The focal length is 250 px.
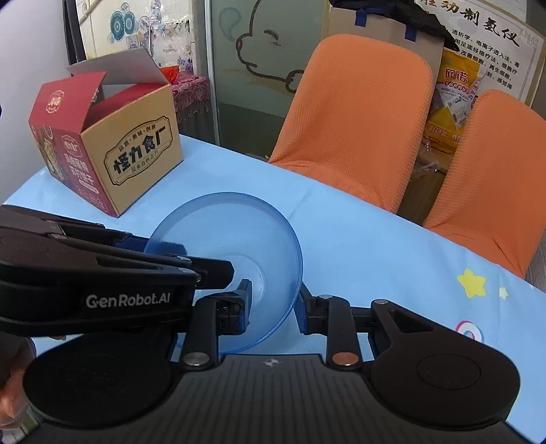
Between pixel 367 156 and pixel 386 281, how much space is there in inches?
18.85

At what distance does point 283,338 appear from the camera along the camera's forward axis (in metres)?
0.174

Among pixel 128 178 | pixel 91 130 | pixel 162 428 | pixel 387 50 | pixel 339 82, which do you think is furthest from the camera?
pixel 339 82

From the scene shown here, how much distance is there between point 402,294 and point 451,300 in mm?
55

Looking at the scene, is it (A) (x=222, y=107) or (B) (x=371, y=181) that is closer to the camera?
(B) (x=371, y=181)

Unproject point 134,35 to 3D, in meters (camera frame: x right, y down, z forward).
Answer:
(-1.066, -1.440, 1.344)

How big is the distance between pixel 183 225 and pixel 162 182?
0.168m

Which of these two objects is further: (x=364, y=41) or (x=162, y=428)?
(x=364, y=41)

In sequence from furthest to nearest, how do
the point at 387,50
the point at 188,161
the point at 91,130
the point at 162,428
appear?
the point at 387,50 > the point at 188,161 > the point at 91,130 > the point at 162,428

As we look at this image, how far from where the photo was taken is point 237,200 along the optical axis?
14.9 cm

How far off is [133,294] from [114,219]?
22.8 centimetres

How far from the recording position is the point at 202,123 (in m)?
1.477

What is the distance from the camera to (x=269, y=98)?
4.257ft

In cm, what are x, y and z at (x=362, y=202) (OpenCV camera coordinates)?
(9.9, -2.3, 27.1)

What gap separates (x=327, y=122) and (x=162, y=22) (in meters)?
1.494

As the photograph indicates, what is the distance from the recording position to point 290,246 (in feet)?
0.441

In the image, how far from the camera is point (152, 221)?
0.249 metres

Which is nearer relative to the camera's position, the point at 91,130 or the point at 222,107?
the point at 91,130

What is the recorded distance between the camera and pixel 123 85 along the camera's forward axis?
239mm

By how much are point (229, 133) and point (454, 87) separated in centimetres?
132.7

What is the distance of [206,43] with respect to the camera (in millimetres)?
1206

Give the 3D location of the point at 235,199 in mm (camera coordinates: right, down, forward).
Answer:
(-22, -14, 149)

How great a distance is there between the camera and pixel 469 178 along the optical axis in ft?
1.661
